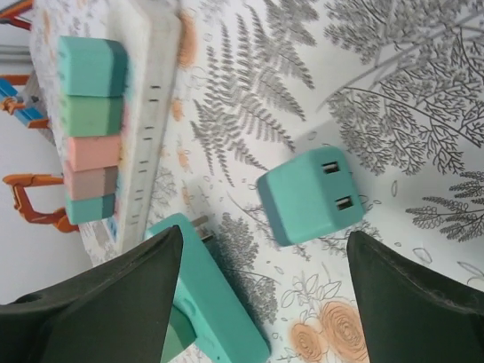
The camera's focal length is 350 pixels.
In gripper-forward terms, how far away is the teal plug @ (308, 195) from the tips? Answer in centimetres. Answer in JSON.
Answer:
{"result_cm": 2.2}
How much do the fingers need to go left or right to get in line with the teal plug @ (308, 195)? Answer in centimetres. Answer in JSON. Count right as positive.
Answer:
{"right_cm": 2.0}
